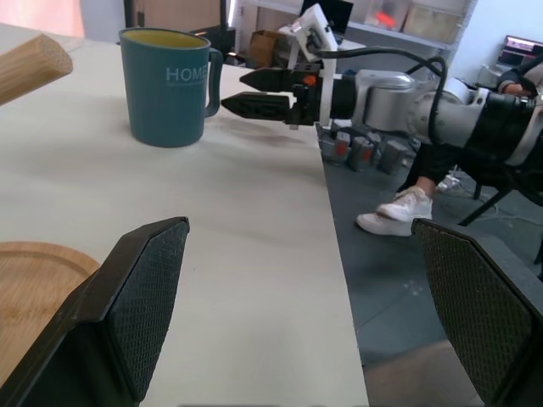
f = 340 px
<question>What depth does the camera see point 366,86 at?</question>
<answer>roughly 0.354 m</answer>
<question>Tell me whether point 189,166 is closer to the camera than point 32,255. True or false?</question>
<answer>false</answer>
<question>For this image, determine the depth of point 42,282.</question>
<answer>roughly 0.177 m</answer>
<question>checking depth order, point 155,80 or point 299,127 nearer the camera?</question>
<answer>point 155,80</answer>
